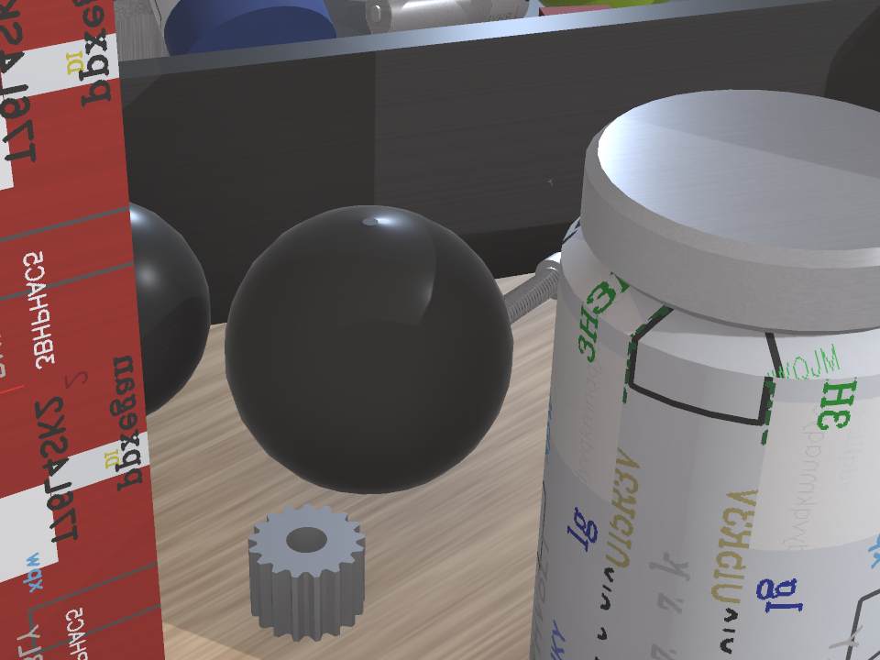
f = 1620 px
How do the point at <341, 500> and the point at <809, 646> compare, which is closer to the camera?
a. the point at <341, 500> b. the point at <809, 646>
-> b
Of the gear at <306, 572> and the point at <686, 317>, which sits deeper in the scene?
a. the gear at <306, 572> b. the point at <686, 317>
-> a
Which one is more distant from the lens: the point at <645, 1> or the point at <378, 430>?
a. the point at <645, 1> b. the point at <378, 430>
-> a
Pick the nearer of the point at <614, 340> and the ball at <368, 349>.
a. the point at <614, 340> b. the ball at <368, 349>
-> a
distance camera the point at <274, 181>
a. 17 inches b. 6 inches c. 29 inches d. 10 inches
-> a
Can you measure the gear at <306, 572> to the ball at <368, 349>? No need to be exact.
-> 2 inches
